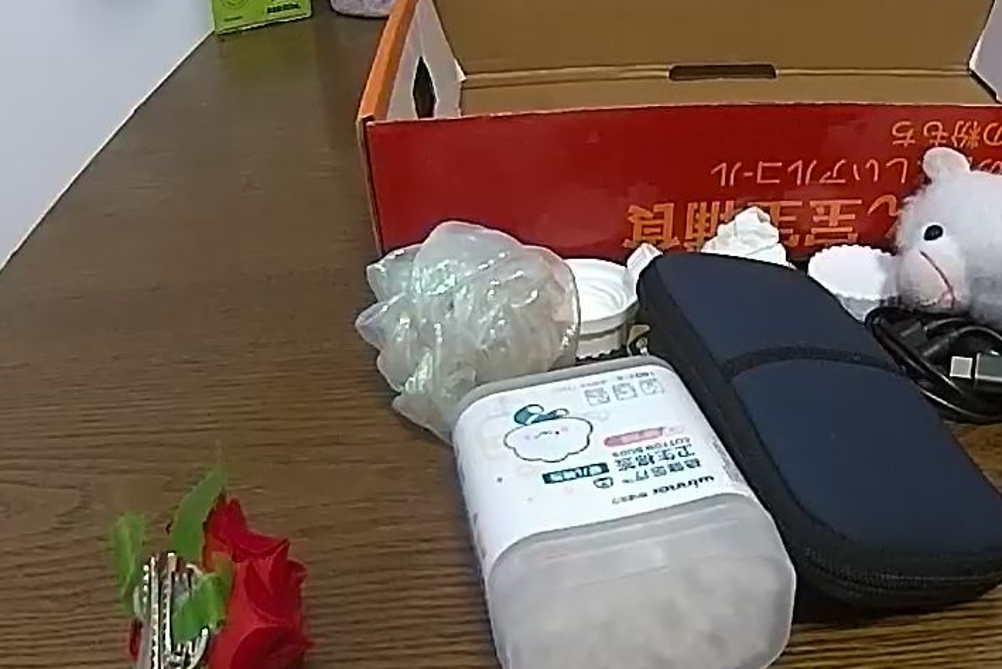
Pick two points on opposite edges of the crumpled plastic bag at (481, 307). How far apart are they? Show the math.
Actual span ≈ 6.3 cm
Opposite edges: (379, 371), (561, 259)
Span in pixels = √((561 − 379)² + (371 − 259)²) = 214 px
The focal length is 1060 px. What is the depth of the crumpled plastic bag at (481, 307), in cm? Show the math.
Distance = focal length × actual span ÷ span in pixels = 1060 × 6.3 ÷ 214 = 31.2 cm
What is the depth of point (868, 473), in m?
0.255
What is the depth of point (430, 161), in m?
0.343
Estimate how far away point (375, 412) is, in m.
0.332
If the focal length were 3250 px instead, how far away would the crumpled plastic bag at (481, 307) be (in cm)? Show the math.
Distance = focal length × actual span ÷ span in pixels = 3250 × 6.3 ÷ 214 = 95.7 cm
